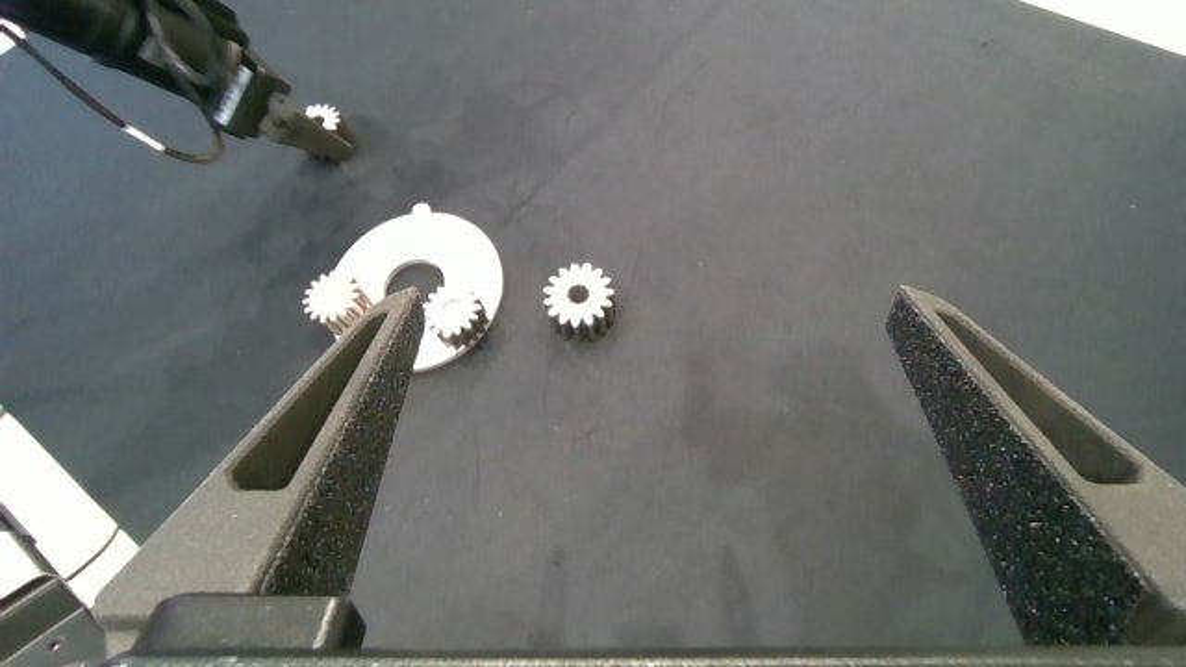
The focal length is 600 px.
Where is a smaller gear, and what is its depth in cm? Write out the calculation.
Location: (454, 312)
Edges: (433, 293), (479, 339)
Apparent size = sqrt((479 - 433)**2 + (339 - 293)**2) = 65 px
Actual size ~ 5.0 cm
Depth = focal length * actual size / apparent size = 600 * 5.0 / 65 = 46.2 cm
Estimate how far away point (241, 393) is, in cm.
45.9
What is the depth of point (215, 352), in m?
0.477
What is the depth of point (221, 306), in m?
0.493
